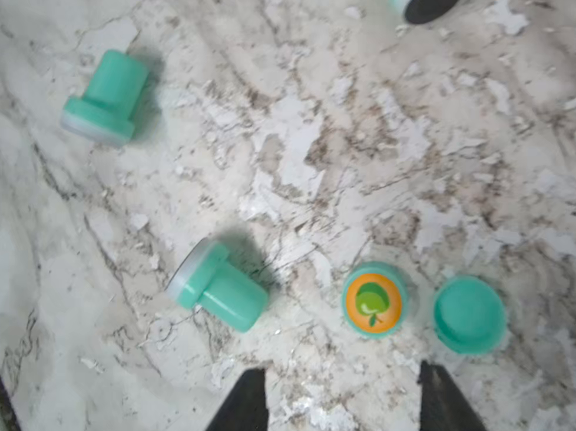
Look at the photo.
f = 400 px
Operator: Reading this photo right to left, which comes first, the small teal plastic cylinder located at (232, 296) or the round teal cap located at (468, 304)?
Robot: the round teal cap
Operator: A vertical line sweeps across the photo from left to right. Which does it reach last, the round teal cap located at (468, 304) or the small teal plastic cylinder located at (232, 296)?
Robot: the round teal cap
